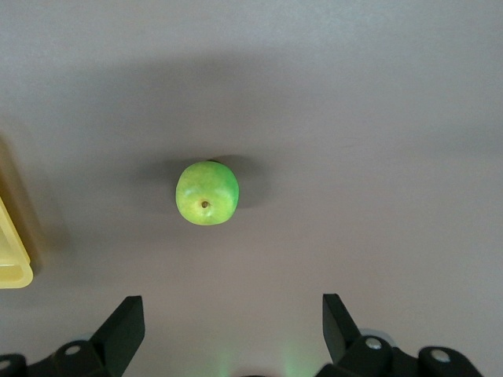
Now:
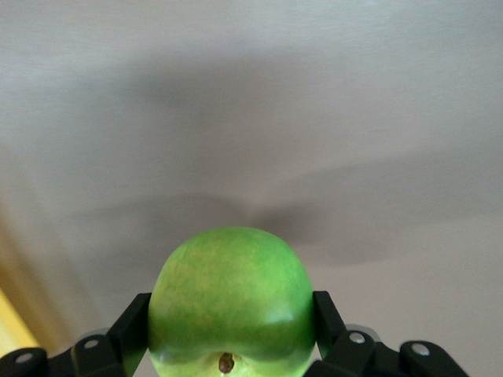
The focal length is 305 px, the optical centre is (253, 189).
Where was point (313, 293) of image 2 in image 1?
on the gripper
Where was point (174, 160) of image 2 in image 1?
[114, 143]
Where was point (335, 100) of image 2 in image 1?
[194, 122]
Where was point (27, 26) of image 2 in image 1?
[44, 70]
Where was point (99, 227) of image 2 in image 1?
[71, 176]
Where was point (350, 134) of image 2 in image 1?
[203, 139]
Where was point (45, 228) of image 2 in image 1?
[39, 174]
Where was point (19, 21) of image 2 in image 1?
[40, 68]
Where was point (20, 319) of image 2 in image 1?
[16, 230]
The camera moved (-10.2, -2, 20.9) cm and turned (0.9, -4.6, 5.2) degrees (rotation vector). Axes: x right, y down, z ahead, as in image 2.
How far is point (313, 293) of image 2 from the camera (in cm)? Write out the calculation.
Match in image 1: it moves with the camera, so can't triangulate
Estimated depth ≈ 14.5 cm
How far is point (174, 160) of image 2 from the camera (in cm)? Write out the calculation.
Match in image 1: (114, 143)
Lens distortion: small
Without the rotation = (114, 143) rotated by (-0.9, 4.6, -5.2) degrees = (140, 161)
Shift in x = 140 − 174 = -34 px
Pixels from centre = 140 − 253 = -113 px
Depth = (focal length × move right − pixels from centre × move ahead) / shift = (305 × (-10.2) − (-113) × 20.9) / (-34) = (-3111 − (-2361.7)) / (-34) = -749.3 / (-34) = 22.0 cm
